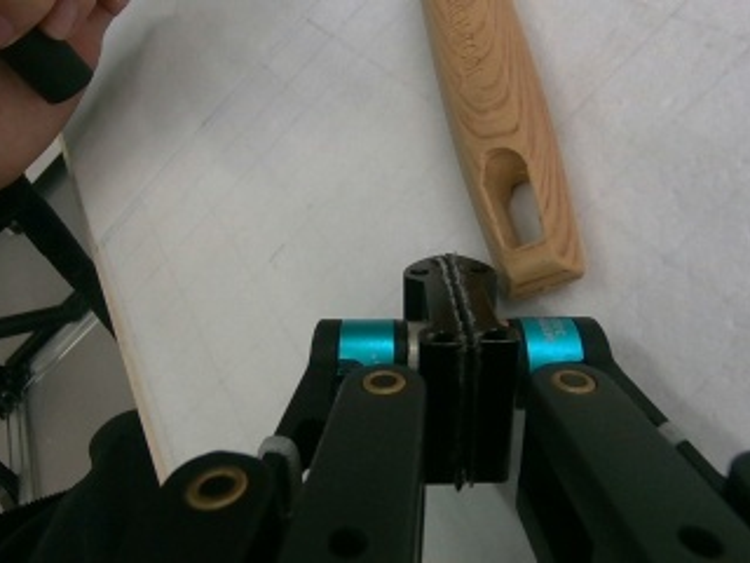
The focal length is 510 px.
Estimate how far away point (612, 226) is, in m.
0.104
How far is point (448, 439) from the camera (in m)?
0.076
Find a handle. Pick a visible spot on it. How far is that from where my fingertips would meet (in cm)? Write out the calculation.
Where the fingertips would meet: at (433, 310), depth ≈ 11.2 cm
Handle: at (507, 153), depth ≈ 10.8 cm
Ahead = object depth − fingertip depth = 10.8 − 11.2 = -0.4 cm
Right of the fingertips ≈ 1.5 cm
Down from the fingertips ≈ -3.4 cm
Distance = √(ahead² + right² + down²) = √((-0.4)² + 1.5² + (-3.4)²) = 3.7 cm
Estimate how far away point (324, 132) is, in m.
0.162
